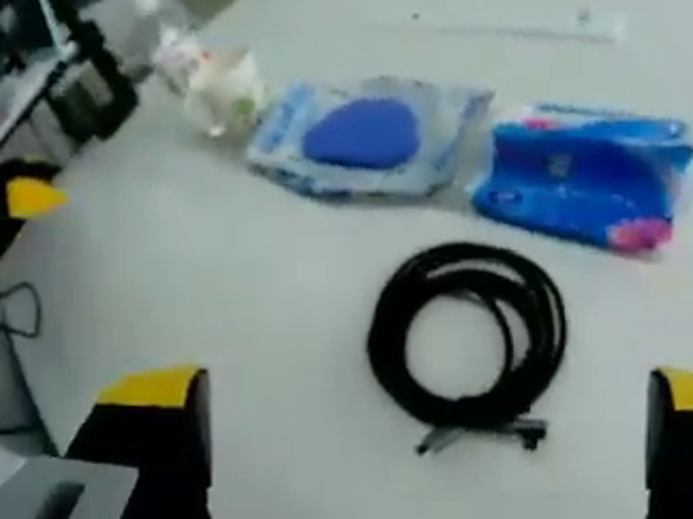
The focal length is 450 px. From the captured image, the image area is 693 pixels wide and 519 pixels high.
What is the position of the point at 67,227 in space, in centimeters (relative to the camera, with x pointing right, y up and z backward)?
(-39.2, 2.4, -54.7)

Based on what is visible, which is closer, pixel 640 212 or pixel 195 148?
pixel 640 212

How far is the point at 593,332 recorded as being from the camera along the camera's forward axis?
213mm

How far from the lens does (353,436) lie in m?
0.243

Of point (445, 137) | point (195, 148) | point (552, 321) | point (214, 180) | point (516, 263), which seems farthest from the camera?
point (195, 148)

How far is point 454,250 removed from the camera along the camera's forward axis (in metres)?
0.268

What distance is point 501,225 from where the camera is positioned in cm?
27.2

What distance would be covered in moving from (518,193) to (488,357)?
0.350 feet

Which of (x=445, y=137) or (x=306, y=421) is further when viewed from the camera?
(x=445, y=137)

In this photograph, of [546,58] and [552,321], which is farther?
[546,58]

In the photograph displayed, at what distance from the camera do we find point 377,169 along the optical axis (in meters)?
0.337

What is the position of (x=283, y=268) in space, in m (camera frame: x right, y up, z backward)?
(-0.046, -0.007, -0.333)

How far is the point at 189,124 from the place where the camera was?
0.537 metres

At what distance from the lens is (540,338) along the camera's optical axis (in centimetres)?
21.7

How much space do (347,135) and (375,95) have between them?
0.049m

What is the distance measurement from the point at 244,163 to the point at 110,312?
202 millimetres

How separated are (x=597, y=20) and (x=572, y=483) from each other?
1.280ft

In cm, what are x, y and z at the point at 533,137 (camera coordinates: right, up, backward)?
(11.5, 7.4, -25.6)

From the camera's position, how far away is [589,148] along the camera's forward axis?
23.7 cm

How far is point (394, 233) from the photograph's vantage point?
1.005 feet

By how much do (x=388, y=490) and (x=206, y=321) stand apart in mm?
188

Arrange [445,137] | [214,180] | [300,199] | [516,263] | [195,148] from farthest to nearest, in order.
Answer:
[195,148] > [214,180] > [300,199] > [445,137] > [516,263]

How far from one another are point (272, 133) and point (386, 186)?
0.145 m
